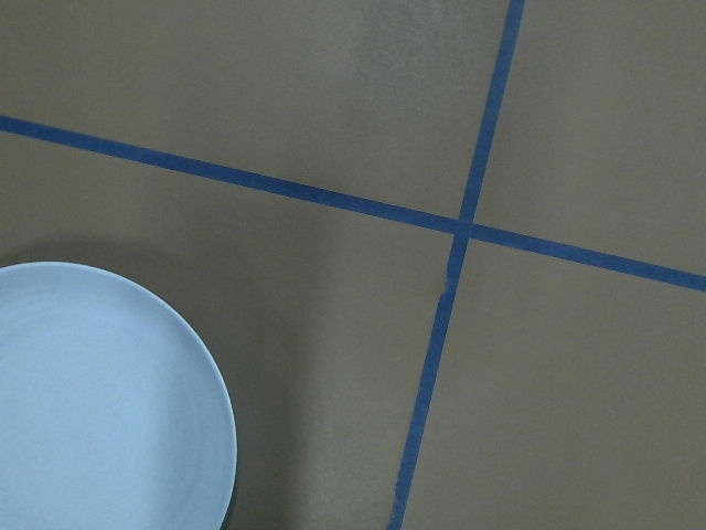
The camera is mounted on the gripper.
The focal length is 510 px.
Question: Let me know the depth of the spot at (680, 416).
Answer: I'd estimate 34.3 cm.

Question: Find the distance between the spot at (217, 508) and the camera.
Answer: 31.9 cm.

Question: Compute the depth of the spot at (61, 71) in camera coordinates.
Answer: Close to 33.6 cm.

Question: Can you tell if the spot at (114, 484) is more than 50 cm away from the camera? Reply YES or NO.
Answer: NO

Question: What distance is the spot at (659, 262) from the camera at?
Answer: 34.2 cm or so.

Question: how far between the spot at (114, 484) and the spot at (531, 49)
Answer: About 39.8 cm, straight-line.

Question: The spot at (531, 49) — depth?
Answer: The depth is 33.9 cm.

